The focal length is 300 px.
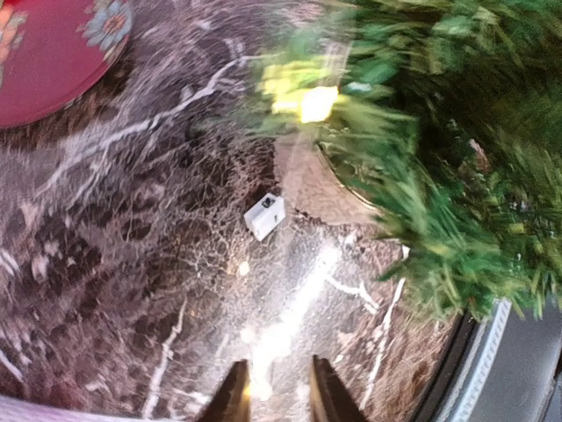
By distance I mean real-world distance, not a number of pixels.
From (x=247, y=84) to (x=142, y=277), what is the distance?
0.529 feet

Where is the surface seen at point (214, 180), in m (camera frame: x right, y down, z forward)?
(-0.040, -0.021, 0.201)

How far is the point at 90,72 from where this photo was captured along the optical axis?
0.539 feet

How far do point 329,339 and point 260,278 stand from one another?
2.92 inches

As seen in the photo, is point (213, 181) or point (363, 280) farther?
point (363, 280)

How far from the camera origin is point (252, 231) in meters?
0.204

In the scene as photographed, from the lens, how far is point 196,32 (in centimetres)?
21.4

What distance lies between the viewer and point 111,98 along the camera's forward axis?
18.1 centimetres

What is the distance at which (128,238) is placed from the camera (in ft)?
0.567

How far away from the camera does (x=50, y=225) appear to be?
15.4cm

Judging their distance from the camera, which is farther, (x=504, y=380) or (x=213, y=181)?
(x=504, y=380)

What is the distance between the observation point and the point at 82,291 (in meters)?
0.156

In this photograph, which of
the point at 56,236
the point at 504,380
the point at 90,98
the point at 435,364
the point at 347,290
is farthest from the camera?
the point at 504,380

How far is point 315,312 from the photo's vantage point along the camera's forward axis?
0.696 feet

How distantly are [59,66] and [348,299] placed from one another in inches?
11.05

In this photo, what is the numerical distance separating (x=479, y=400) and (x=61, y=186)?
0.496 m

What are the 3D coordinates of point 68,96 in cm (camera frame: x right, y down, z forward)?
(-13.3, -7.5, 15.4)
